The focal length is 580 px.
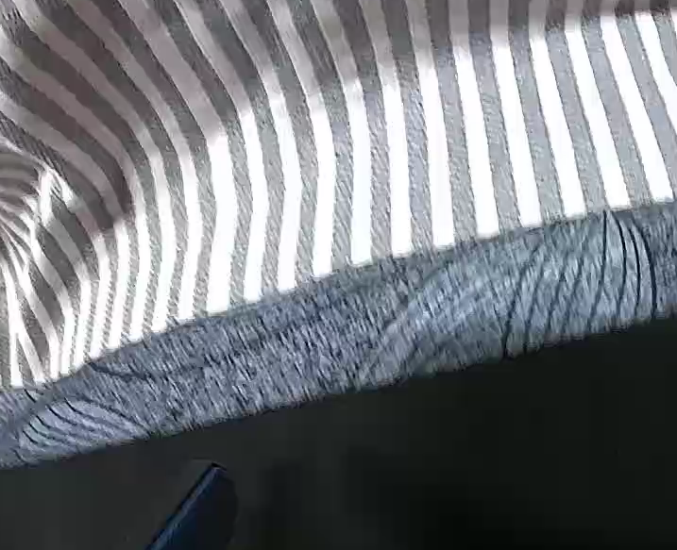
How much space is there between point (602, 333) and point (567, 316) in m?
0.014

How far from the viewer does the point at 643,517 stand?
0.459 ft

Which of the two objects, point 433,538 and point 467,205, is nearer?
point 433,538

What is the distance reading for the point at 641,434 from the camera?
0.500 feet

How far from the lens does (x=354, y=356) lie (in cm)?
20.9

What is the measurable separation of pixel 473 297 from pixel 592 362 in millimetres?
48

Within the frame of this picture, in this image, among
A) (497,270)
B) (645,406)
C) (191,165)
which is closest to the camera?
(645,406)

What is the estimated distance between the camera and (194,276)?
253 millimetres

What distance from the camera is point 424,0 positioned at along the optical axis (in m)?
0.221

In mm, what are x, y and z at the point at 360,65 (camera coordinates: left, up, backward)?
(-7, 94, -253)

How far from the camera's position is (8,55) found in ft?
0.717

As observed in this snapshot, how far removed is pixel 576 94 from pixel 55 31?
22.3 centimetres

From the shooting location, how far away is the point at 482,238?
0.682ft

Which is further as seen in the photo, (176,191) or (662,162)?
(176,191)

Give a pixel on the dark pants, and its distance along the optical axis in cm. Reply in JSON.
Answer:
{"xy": [563, 408], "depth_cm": 16.5}

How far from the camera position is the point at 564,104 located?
0.215 meters

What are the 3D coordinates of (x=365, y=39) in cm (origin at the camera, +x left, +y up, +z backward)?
(-0.8, 10.3, -24.2)

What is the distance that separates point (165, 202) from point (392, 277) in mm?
125
